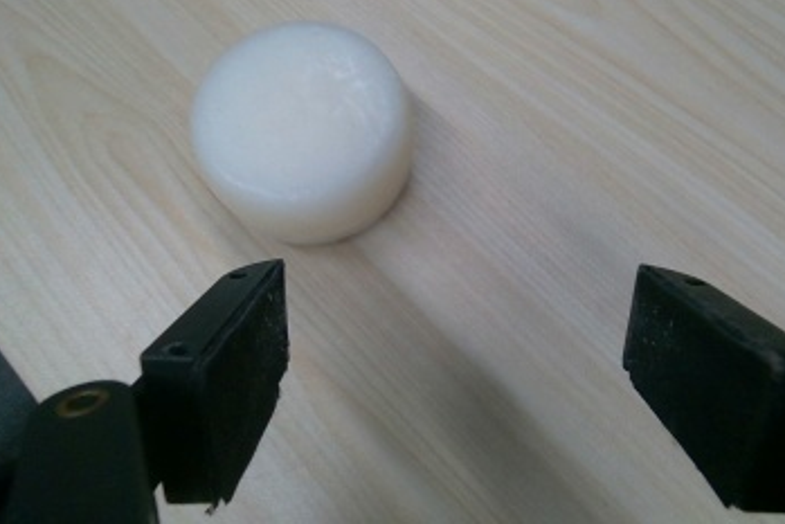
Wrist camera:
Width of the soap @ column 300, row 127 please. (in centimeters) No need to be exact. 7 cm wide.
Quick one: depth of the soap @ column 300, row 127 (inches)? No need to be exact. Depth: 5 in.
